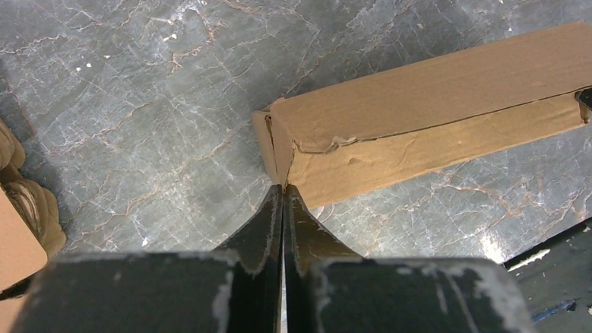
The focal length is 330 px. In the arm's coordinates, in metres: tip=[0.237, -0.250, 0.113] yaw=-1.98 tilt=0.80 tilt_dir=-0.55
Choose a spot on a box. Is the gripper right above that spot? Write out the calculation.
Box: pixel (420, 116)
Going straight down, the gripper lands at: (266, 165)
Error right in the picture ≈ 0.056 m
Error up in the picture ≈ 0.034 m
Picture right, in the arm's axes = (cos(yaw), sin(yaw)) = (cos(-1.98), sin(-1.98)) = (-0.398, -0.917)
Picture up, in the arm's axes = (-sin(yaw), cos(yaw)) = (0.917, -0.398)
Move = error right × picture right + error up × picture up = 0.056 × (-0.398, -0.917) + 0.034 × (0.917, -0.398) = (0.009, -0.065) m
Goal = tip + move = (0.237, -0.250) + (0.009, -0.065) = (0.246, -0.315) m
Length of the move = √(0.009² + (-0.065)²) = 0.066 m
Lined up (within 0.02 m)? 0.066 ≥ 0.02, so no
